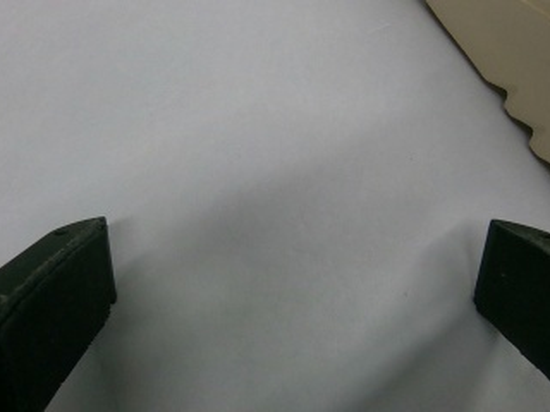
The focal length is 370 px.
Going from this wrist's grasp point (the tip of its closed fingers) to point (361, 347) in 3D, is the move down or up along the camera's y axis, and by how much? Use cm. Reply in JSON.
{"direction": "down", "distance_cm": 3.4}

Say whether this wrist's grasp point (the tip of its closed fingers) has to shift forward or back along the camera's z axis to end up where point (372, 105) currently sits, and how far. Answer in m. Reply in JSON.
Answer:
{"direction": "forward", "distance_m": 0.029}

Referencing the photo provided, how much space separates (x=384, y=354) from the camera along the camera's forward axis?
10.9 centimetres

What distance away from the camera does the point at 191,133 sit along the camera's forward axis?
13.5 centimetres

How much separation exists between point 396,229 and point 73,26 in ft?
0.499

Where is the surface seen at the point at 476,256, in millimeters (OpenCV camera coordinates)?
(65, 16, 123)

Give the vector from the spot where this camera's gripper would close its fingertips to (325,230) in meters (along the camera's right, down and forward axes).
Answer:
(0.011, 0.001, 0.009)

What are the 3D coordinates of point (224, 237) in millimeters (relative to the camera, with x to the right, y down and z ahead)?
(-16, 10, 120)

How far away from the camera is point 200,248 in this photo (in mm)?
118

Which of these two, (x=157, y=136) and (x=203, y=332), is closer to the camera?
(x=203, y=332)

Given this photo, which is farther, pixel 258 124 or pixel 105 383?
pixel 258 124

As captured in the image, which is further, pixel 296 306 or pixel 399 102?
pixel 399 102

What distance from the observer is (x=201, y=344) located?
0.351 feet

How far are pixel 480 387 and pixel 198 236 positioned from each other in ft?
0.307

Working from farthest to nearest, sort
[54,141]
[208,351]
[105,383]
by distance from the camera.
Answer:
[54,141] → [208,351] → [105,383]

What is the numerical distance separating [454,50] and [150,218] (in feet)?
0.460

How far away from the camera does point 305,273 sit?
0.117 m

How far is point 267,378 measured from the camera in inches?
4.11

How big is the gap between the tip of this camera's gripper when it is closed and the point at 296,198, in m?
0.016

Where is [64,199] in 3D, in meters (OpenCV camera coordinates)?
(-0.070, -0.002, 0.122)

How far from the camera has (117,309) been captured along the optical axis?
89mm

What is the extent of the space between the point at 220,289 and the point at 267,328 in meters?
0.018

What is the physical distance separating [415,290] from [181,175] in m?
0.085

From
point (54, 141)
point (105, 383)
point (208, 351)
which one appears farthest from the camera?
point (54, 141)

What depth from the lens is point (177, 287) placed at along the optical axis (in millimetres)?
113

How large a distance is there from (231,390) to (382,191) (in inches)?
3.12

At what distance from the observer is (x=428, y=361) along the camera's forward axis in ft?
0.357
